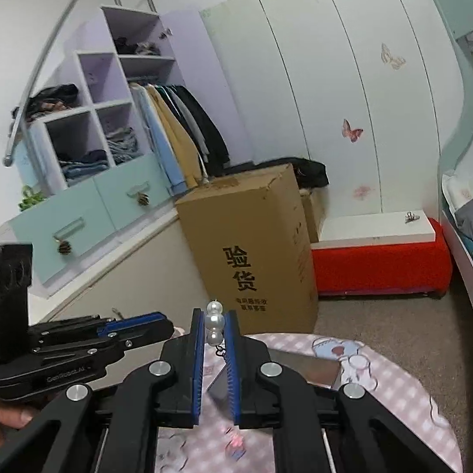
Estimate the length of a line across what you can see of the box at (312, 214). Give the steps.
Actual span ≈ 27.3 cm
Endpoints: (312, 189), (312, 243)
Apparent span = 243 - 189 = 54 px
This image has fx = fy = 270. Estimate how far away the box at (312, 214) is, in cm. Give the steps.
Depth = focal length * actual span / apparent span = 270 * 27.3 / 54 = 136.5 cm
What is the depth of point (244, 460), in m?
0.26
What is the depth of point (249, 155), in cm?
149.4
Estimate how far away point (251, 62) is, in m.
1.25
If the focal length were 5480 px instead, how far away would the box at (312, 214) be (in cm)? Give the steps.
Depth = focal length * actual span / apparent span = 5480 * 27.3 / 54 = 2770.4 cm
